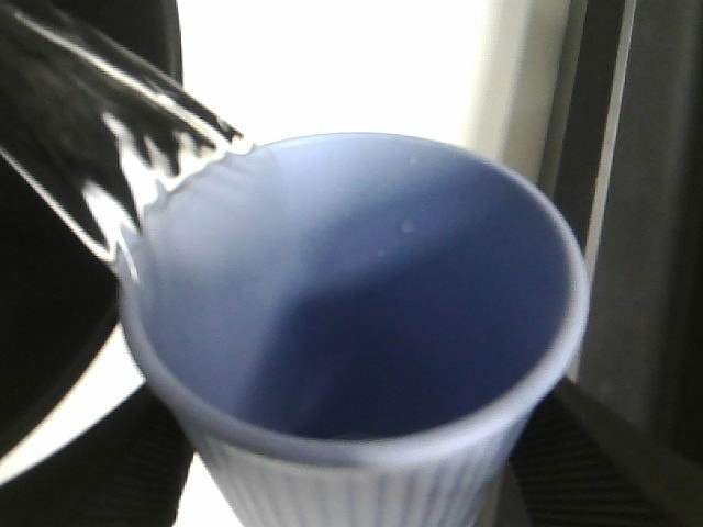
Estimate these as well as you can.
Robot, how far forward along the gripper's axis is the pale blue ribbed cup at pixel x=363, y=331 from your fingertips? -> Approx. 0.030 m.
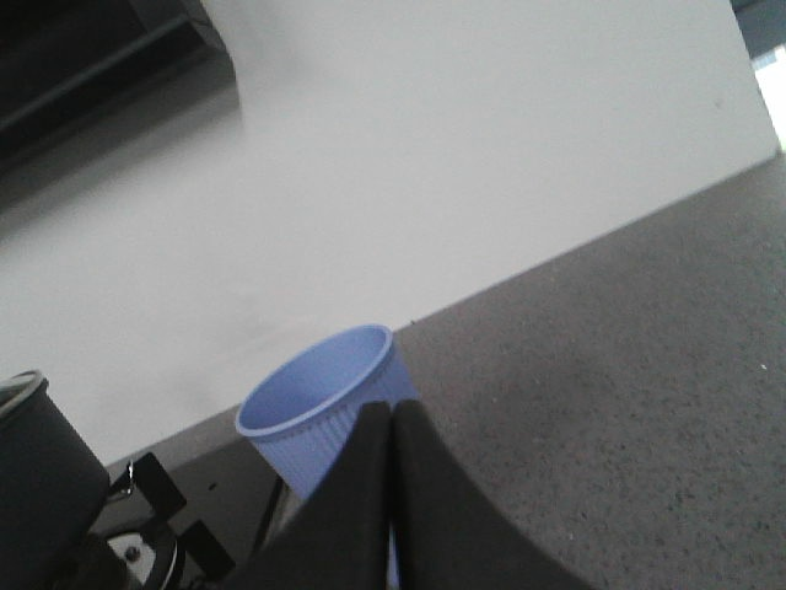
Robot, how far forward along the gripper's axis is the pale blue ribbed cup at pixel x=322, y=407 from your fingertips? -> Approx. 0.115 m.
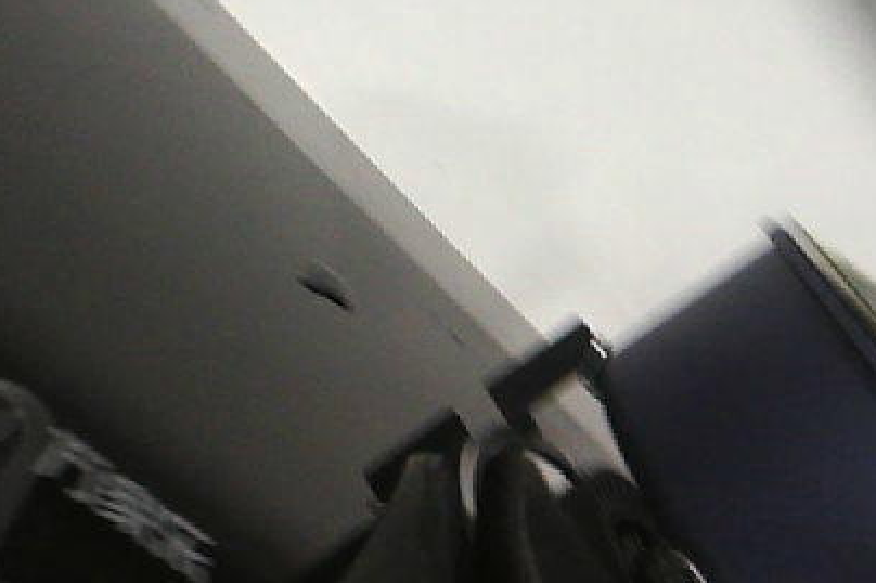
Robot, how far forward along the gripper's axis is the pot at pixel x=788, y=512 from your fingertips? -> Approx. 0.163 m.
